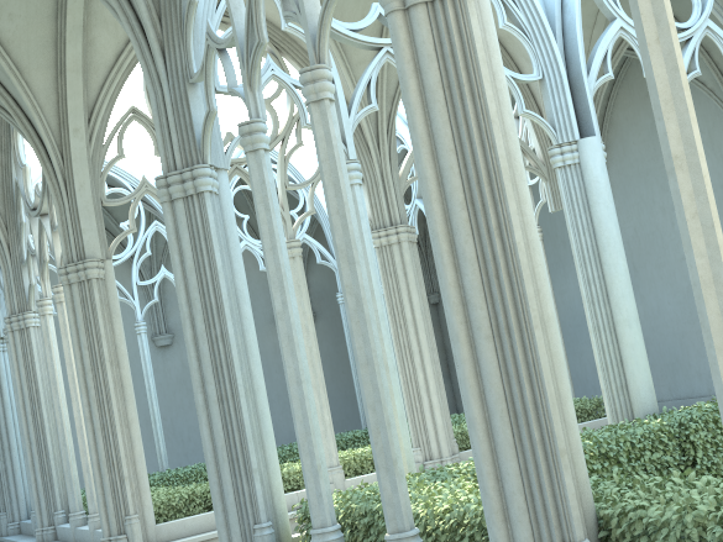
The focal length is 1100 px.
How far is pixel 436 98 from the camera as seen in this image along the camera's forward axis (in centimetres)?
600

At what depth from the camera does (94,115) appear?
47.4 feet

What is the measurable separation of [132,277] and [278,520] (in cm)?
1410

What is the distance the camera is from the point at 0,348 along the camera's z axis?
21.3 meters

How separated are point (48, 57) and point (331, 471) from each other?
21.8 ft

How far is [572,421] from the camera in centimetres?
602

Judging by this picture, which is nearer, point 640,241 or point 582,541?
point 582,541

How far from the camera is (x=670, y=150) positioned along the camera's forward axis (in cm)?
461

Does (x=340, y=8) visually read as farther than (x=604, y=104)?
No

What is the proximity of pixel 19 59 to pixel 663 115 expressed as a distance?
10904mm

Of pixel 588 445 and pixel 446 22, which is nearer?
pixel 446 22

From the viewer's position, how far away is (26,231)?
18.4 m

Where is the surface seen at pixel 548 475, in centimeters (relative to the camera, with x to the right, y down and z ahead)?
(98, 108, 573)

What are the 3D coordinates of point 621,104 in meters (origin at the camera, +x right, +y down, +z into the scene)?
(5.61, -3.60, 23.40)

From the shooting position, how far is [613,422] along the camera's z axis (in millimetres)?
11966

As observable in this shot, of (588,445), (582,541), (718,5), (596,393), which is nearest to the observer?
(582,541)

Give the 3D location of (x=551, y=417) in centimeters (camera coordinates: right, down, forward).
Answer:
(100, 77, 571)

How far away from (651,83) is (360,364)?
3420 millimetres

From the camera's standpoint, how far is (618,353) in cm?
1201

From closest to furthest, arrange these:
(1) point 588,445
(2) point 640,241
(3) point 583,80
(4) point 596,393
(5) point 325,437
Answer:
1. (1) point 588,445
2. (3) point 583,80
3. (5) point 325,437
4. (2) point 640,241
5. (4) point 596,393

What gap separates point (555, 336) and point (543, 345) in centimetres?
33

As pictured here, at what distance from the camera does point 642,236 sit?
23.3 m

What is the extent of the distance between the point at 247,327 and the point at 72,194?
513cm
